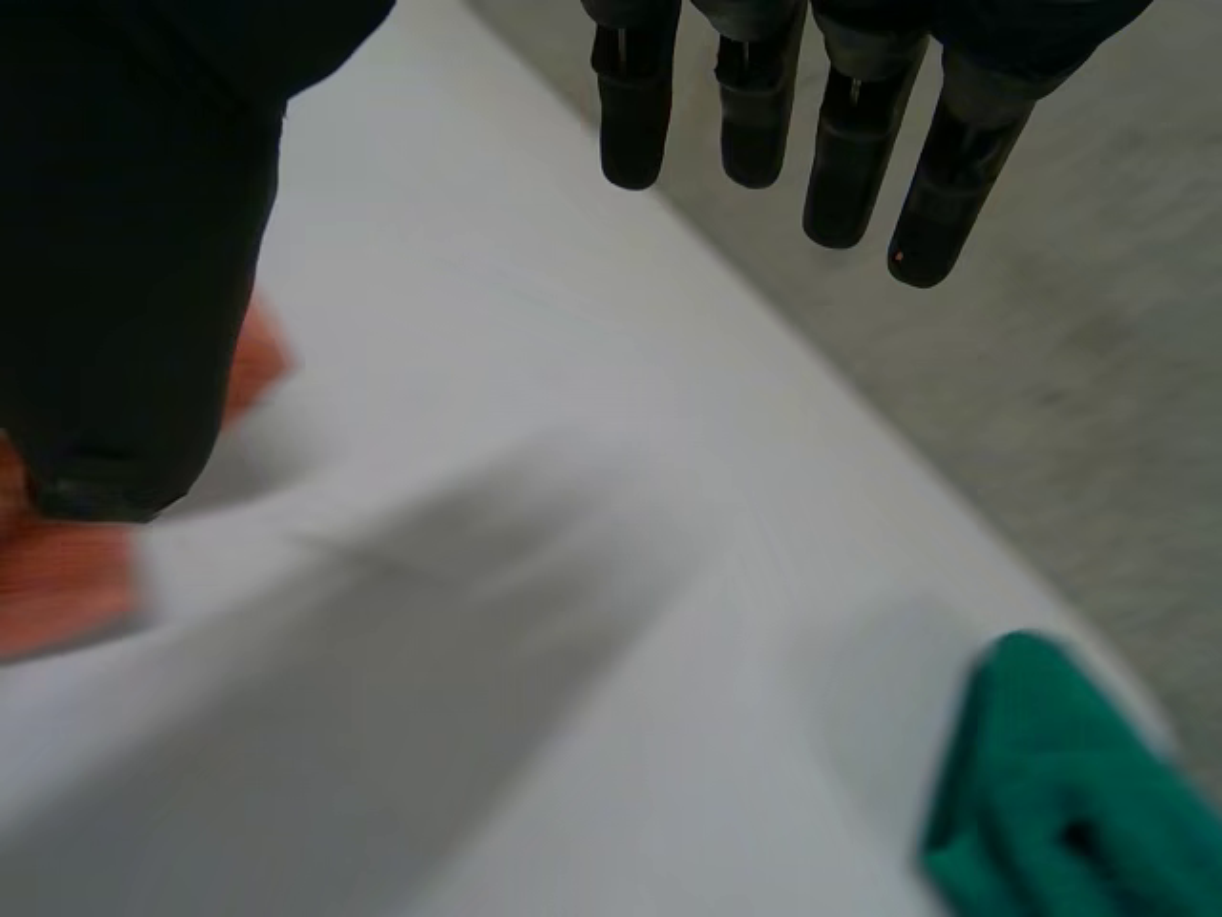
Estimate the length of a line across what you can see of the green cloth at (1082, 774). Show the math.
Physical span ≈ 9.7 cm
Edge pixels: (940, 774), (1180, 774)
Span in pixels = 1180 − 940 = 240 px
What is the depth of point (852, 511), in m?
0.480
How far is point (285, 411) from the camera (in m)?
0.264
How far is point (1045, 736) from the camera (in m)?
0.315
